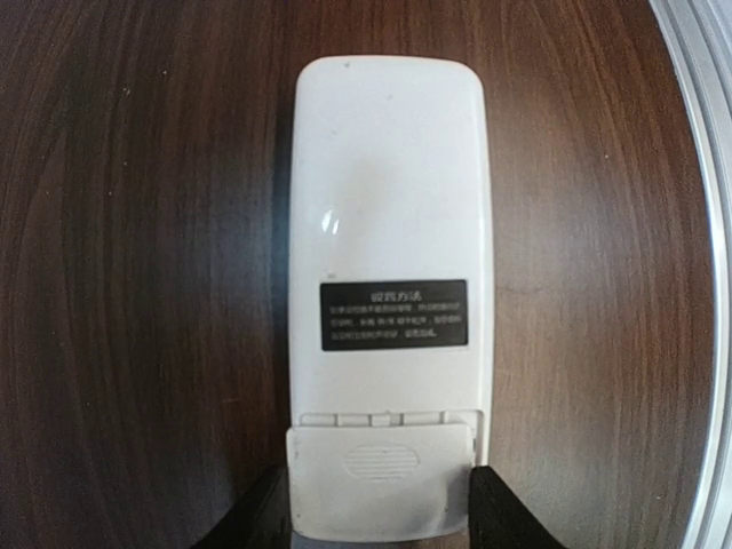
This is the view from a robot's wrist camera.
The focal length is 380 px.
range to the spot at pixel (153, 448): 4.1 inches.
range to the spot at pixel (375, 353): 3.7 inches.
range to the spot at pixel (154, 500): 4.1 inches.
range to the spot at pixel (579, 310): 4.6 inches.
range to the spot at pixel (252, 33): 4.5 inches.
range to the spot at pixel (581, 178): 4.7 inches.
